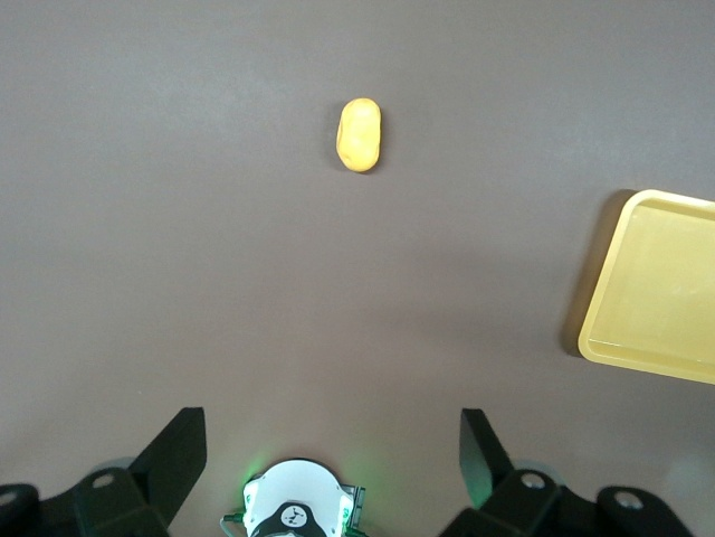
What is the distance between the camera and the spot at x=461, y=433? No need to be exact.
6 in

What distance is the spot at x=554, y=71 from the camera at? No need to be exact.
23 in

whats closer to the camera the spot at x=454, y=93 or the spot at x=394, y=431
The spot at x=454, y=93

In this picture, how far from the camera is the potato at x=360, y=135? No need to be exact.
22 in

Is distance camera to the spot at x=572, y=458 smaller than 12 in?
No

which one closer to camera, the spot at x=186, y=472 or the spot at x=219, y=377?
The spot at x=186, y=472

